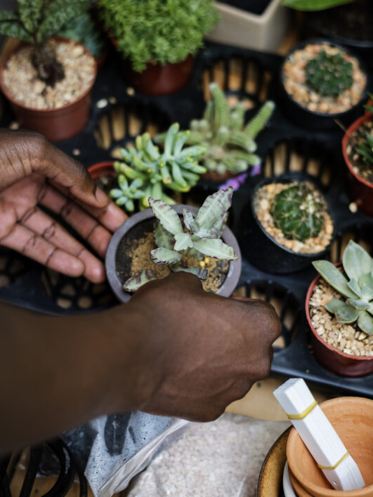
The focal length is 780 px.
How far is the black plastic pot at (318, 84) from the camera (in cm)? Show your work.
Opposite edges: (279, 84), (367, 84)
Actual span ≈ 6.4 cm
Span in the image = 367 - 279 = 88 px
Depth = focal length × actual span / span in the image = 780 × 6.4 / 88 = 56.7 cm
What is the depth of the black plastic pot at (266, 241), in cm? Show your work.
Opposite edges: (287, 173), (287, 274)
Actual span ≈ 6.6 cm
Span in the image = 274 - 173 = 101 px
Depth = focal length × actual span / span in the image = 780 × 6.6 / 101 = 51.0 cm
